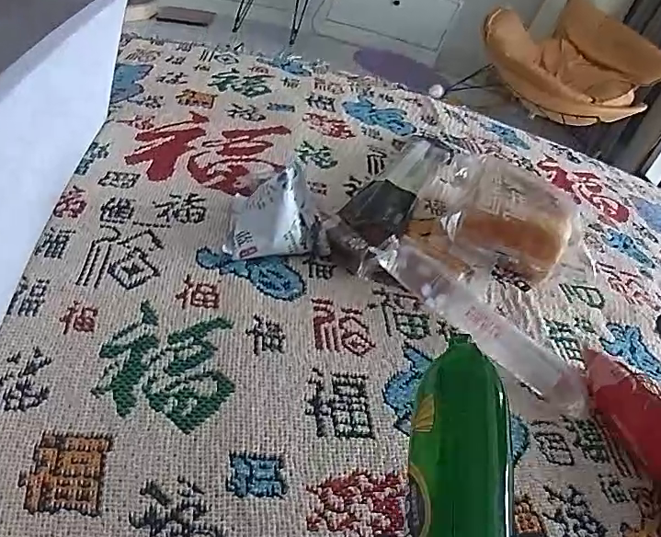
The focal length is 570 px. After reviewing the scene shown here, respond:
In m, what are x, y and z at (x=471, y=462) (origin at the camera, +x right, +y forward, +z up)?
(0.027, 0.105, -0.038)

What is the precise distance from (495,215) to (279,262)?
0.456 feet

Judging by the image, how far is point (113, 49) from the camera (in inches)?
13.78

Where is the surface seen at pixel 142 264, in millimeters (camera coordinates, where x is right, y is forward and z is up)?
(-98, 283, 6)

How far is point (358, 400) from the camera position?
0.249m

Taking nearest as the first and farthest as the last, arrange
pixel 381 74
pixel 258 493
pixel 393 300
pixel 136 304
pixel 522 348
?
pixel 258 493
pixel 136 304
pixel 522 348
pixel 393 300
pixel 381 74

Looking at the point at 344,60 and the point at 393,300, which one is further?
the point at 344,60

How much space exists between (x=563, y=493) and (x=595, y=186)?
46.4 cm

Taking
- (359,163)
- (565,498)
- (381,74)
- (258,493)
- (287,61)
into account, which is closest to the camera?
(258,493)

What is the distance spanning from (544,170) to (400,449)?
433 mm

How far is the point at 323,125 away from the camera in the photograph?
18.89 inches

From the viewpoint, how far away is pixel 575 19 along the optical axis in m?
2.298

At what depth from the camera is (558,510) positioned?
0.223 metres

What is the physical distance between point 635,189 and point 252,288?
1.913 ft

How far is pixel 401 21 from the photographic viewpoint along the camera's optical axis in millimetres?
2605

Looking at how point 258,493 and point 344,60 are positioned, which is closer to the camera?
point 258,493

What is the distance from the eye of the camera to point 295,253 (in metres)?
0.325

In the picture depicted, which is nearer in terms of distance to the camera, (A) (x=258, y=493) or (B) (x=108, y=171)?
(A) (x=258, y=493)

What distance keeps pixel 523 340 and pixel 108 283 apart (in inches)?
8.51

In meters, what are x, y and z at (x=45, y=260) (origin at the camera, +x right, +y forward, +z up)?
(-0.148, 0.268, 0.012)

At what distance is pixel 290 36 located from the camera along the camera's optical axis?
2.499m

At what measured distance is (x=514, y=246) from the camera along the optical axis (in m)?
0.350

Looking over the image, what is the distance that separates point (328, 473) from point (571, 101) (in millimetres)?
1904
